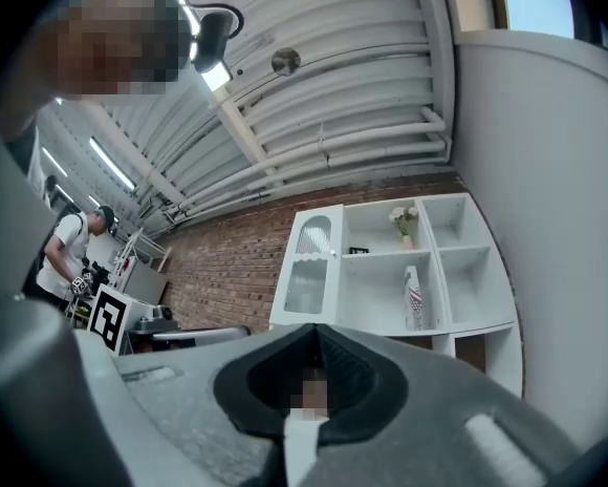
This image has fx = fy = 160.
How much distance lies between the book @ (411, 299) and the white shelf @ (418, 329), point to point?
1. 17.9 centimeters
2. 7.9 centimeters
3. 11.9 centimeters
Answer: 3
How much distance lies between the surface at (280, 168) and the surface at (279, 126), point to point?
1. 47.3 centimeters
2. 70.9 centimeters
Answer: 1
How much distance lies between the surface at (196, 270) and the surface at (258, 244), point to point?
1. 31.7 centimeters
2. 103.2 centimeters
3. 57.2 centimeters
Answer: 2
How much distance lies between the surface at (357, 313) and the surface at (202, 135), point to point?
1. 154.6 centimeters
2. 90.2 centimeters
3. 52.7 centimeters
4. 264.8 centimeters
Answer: 4
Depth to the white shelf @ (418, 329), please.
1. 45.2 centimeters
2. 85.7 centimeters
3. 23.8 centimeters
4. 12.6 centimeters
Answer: 1
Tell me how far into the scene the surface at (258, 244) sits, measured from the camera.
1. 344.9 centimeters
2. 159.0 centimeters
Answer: 2
